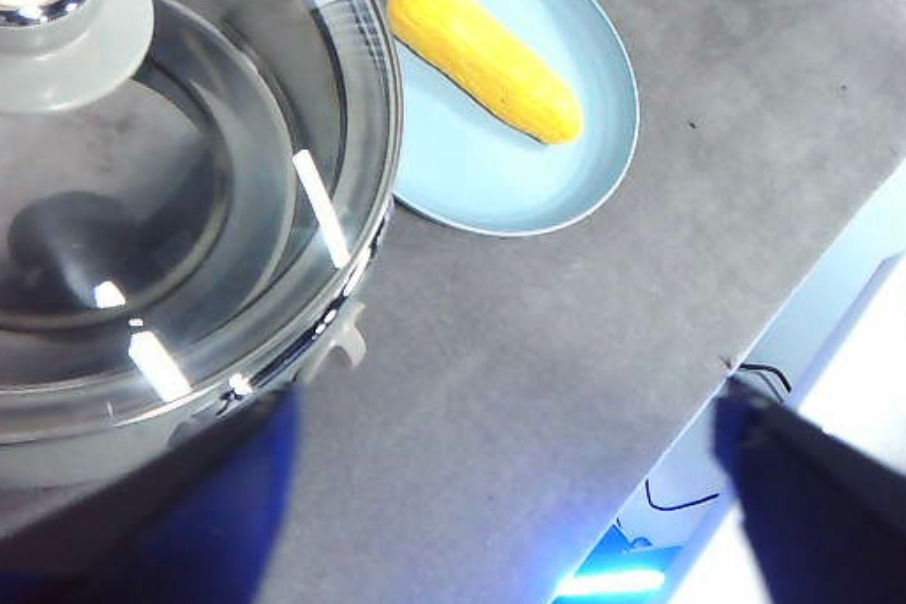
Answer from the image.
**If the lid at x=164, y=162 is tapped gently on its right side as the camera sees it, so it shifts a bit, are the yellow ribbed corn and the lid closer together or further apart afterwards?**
further apart

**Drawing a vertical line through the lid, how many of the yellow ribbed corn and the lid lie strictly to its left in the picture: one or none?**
none

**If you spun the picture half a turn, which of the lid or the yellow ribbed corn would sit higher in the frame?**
the lid

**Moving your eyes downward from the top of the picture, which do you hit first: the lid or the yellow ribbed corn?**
the yellow ribbed corn

